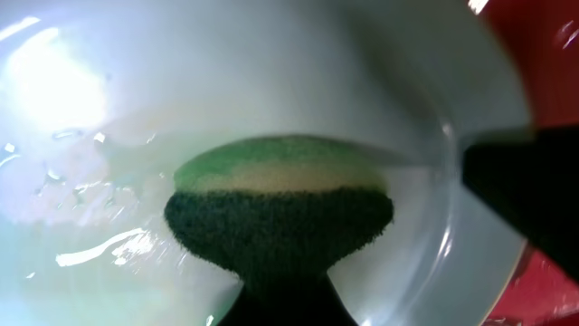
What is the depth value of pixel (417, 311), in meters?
0.109
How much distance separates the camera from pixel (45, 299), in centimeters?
8.0
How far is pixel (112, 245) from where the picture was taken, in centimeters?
8.1
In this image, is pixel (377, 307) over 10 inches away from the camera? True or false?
False
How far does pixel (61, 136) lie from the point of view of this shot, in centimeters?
6.6
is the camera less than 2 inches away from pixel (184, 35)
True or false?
False
